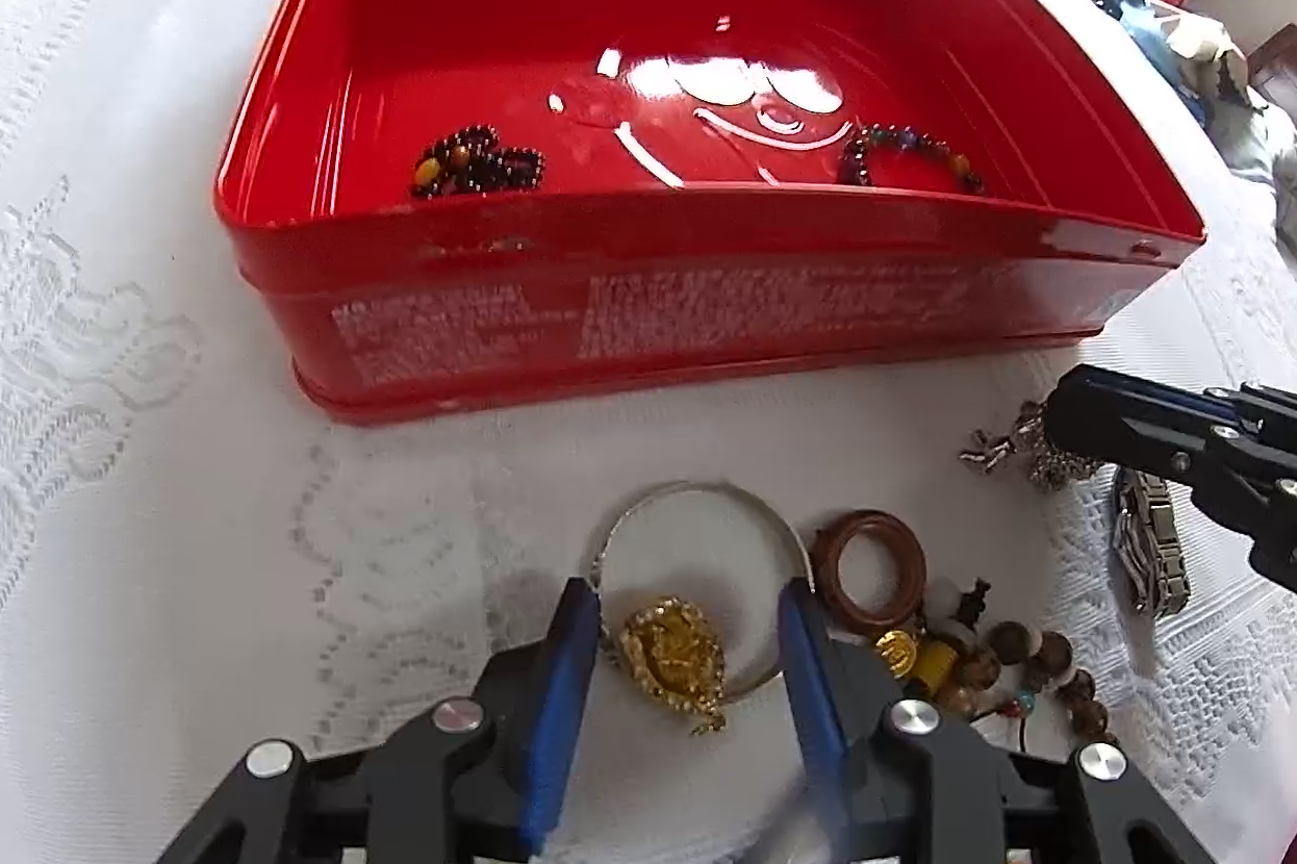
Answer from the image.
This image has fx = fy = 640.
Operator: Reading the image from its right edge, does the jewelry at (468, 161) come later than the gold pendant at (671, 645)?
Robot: yes
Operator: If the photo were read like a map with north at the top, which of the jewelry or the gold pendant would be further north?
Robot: the jewelry
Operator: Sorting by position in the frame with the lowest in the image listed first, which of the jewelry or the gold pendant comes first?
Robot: the gold pendant
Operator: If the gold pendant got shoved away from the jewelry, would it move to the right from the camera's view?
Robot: yes
